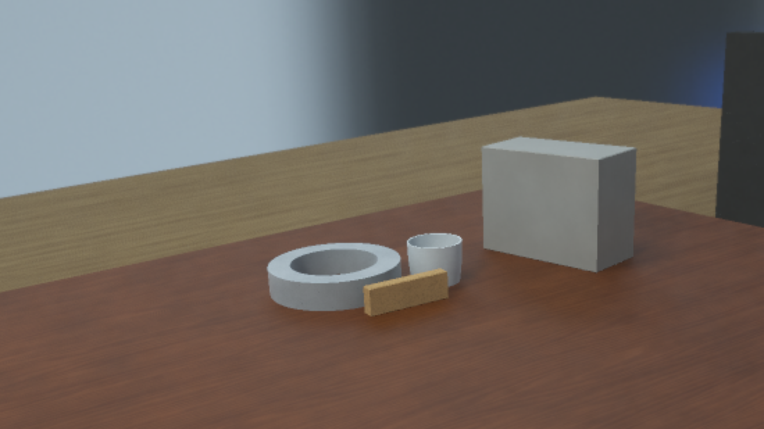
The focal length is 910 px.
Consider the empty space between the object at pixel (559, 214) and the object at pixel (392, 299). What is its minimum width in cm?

~12.1 cm

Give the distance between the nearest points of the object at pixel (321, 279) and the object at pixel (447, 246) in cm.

~0.7 cm

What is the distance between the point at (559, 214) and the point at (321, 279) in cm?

~21.9 cm

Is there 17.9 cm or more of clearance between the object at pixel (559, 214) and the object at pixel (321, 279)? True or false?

false

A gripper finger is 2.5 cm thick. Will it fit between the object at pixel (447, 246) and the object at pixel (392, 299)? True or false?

false

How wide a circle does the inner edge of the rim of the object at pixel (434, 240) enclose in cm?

~4.4 cm

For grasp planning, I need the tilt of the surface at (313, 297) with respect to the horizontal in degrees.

~90 degrees

